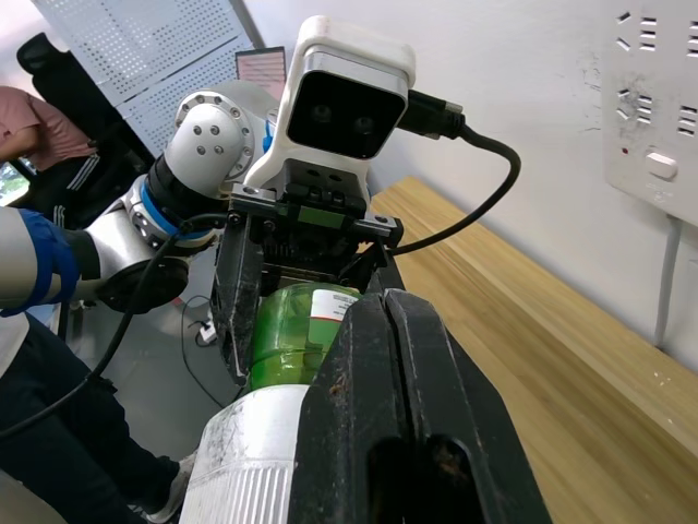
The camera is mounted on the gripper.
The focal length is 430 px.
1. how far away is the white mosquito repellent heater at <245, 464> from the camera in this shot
0.087 metres
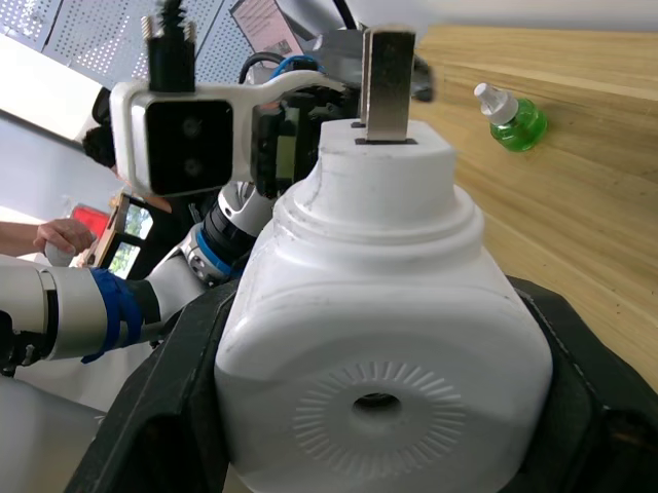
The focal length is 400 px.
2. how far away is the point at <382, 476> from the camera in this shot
0.076 metres
